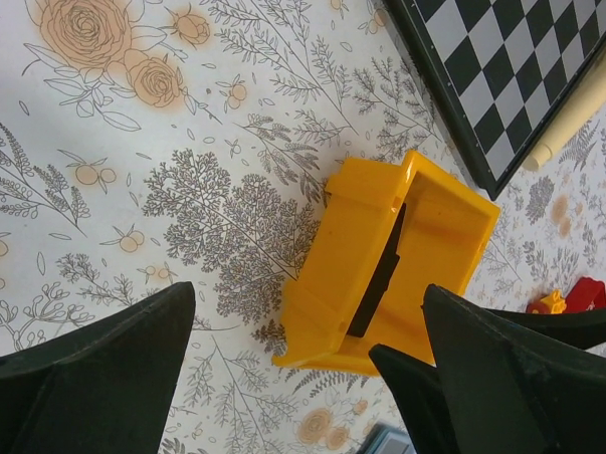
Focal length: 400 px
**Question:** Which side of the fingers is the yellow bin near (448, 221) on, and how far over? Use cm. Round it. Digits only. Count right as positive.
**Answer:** 12

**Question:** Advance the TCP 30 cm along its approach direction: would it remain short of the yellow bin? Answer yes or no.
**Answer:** no

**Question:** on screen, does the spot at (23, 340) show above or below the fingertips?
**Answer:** below

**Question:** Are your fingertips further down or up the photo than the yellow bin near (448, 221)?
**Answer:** down

